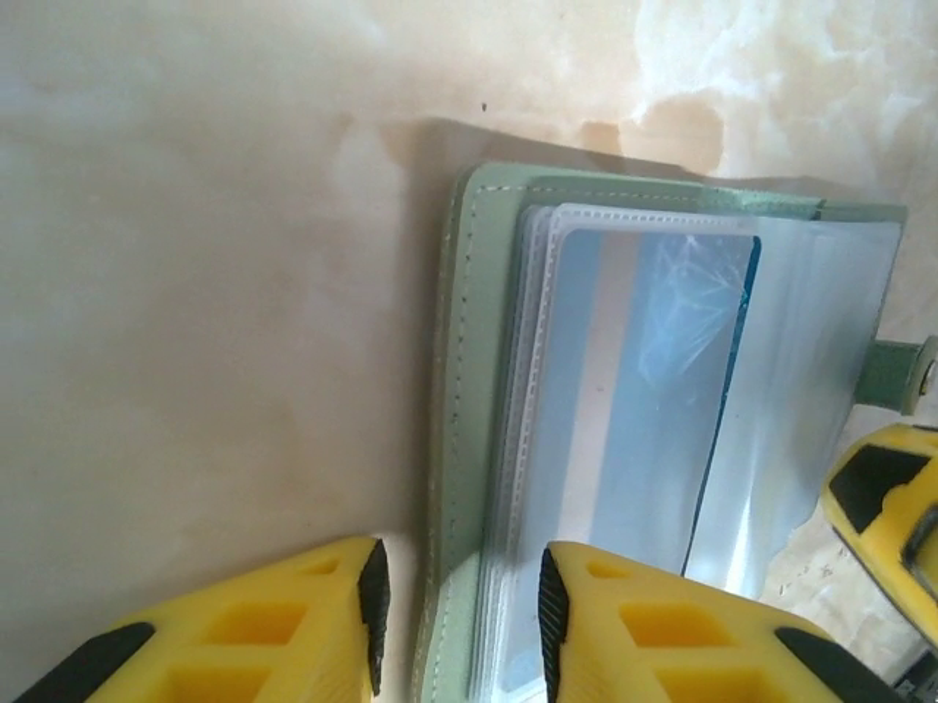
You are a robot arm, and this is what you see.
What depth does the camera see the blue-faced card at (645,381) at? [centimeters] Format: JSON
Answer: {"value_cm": 11.2}
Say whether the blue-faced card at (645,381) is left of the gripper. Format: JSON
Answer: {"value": false}
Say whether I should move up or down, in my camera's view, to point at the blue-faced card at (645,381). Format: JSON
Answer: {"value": "up"}
